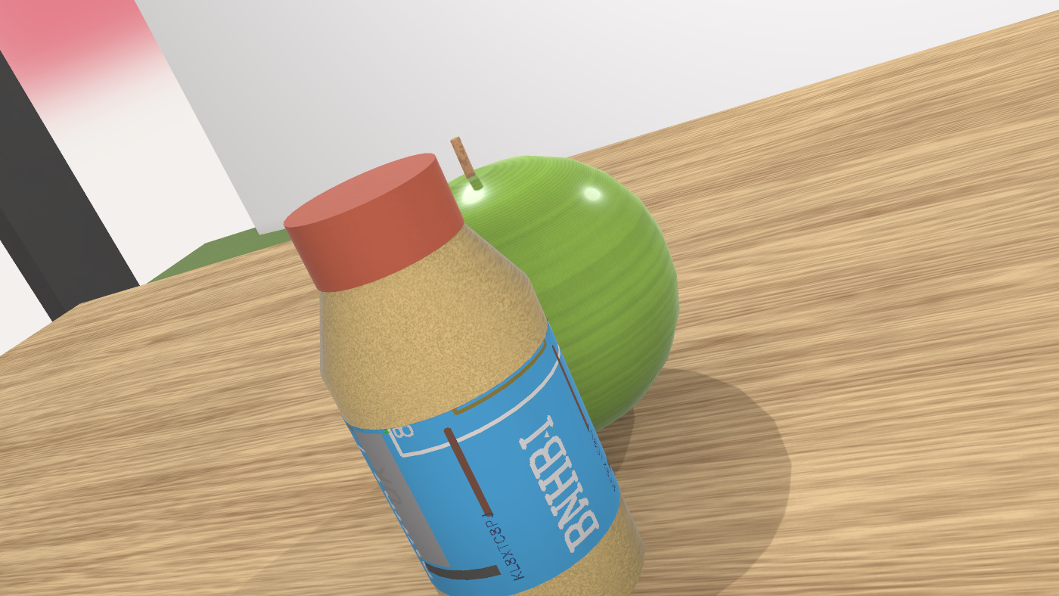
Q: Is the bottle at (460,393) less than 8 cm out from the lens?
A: no
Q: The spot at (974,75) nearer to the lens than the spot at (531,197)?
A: no
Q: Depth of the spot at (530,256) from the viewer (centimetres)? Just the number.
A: 21.2
